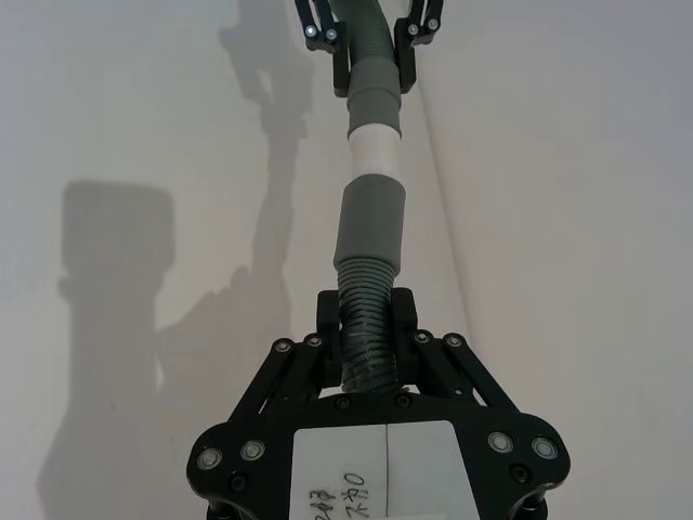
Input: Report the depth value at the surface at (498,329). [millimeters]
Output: 513 millimeters
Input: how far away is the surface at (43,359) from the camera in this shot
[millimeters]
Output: 186 millimeters
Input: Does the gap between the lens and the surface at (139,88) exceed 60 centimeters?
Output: nope
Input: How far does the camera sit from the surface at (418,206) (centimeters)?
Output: 43.5 centimeters
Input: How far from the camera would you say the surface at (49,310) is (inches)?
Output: 7.6 inches
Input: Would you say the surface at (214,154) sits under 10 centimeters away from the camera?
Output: nope
